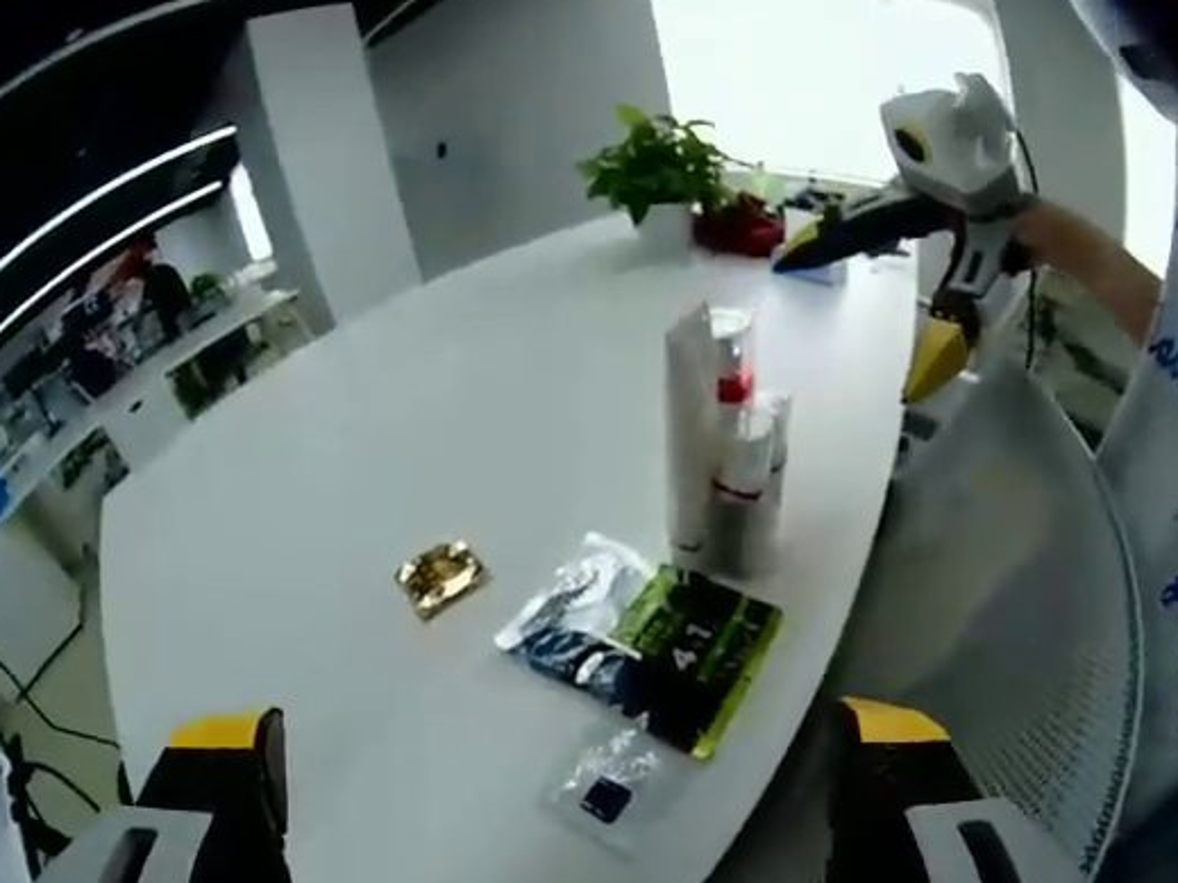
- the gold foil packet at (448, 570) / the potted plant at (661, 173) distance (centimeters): 93.0
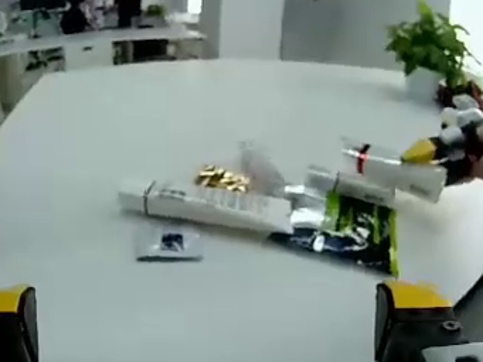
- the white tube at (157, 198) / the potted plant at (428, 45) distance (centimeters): 105.3
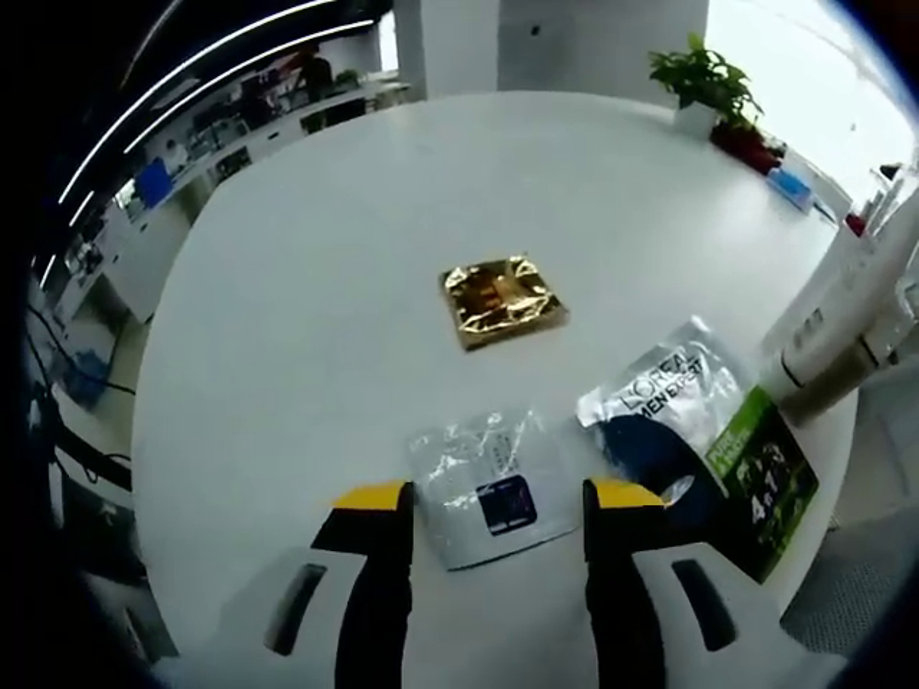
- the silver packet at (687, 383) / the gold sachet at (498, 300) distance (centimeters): 12.0
